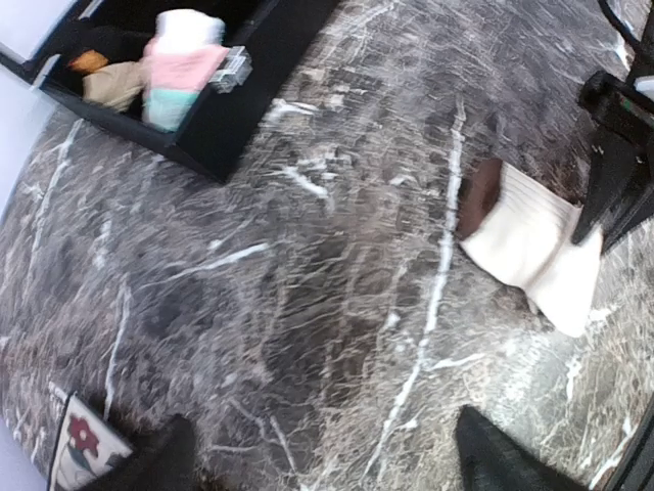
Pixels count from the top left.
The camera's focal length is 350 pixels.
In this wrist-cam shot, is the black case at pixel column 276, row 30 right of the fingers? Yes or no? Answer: no
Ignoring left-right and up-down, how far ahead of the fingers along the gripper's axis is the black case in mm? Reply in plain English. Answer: The forward offset of the black case from the gripper's fingertips along the gripper's pointing direction is 203 mm.
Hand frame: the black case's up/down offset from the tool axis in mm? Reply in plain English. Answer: Looking through the wrist camera, the vertical separation between the gripper's forward line and the black case is 141 mm up.
